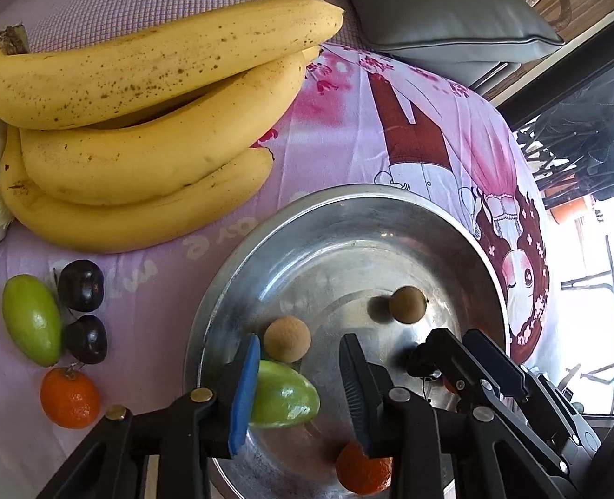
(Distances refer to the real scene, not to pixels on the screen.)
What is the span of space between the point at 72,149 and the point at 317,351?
0.572 feet

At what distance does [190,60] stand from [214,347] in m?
0.13

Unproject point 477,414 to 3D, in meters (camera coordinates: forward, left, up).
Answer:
(0.064, -0.052, -0.048)

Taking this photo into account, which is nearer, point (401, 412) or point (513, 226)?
point (401, 412)

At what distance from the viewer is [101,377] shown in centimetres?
12.2

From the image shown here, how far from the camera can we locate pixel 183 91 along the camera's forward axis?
103 mm

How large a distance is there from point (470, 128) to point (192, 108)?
312mm

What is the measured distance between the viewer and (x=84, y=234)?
4.68 inches

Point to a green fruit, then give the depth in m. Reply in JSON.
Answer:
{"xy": [287, 398], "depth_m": 0.125}

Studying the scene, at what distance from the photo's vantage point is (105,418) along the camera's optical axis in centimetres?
5.7

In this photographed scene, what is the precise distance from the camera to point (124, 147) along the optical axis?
10.2cm

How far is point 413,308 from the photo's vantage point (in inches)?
6.71

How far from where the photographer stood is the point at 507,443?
50mm

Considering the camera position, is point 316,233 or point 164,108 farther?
point 316,233

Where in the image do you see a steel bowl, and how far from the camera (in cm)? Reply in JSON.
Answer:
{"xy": [345, 195], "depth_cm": 15.9}

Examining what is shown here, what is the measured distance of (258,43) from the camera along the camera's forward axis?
0.327ft

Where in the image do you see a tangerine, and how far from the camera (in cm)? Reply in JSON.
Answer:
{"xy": [363, 467], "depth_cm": 13.0}

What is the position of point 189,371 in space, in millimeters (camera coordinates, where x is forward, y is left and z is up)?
(114, 54, -56)

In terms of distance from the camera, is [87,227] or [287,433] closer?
[87,227]

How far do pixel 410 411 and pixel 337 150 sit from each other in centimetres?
18.7
